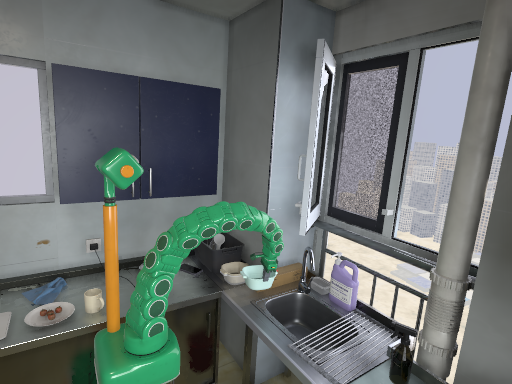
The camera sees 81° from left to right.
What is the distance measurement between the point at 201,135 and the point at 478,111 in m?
1.426

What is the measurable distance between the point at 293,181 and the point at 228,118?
2.316ft

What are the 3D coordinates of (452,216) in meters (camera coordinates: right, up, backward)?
(0.746, -0.093, -1.138)

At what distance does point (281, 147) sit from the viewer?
1.822m

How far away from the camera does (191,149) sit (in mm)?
1900

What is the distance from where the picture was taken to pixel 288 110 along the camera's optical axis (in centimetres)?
179.7

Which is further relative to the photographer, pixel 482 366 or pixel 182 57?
pixel 182 57

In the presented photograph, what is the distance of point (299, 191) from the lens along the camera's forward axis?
1.973 meters

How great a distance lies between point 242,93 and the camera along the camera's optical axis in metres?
2.025

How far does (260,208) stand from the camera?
1.915 meters

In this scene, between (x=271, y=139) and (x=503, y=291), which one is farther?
(x=271, y=139)

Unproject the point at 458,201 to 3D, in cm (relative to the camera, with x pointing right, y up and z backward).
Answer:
(75.5, -3.5, -111.7)

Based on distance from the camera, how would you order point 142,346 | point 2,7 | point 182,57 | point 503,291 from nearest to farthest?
point 503,291 → point 142,346 → point 2,7 → point 182,57

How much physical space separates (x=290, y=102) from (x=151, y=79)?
0.809 meters

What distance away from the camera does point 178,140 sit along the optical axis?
1843mm

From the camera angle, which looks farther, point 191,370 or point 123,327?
point 191,370

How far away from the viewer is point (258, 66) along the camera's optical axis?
6.077 feet

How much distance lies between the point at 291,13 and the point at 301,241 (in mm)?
1404

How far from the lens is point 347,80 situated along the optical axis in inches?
73.54

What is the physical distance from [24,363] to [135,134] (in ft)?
3.898

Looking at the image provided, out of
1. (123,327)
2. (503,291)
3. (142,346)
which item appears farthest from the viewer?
(123,327)

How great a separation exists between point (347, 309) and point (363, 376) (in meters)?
0.457

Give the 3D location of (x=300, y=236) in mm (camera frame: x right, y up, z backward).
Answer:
(306, -306, -2059)
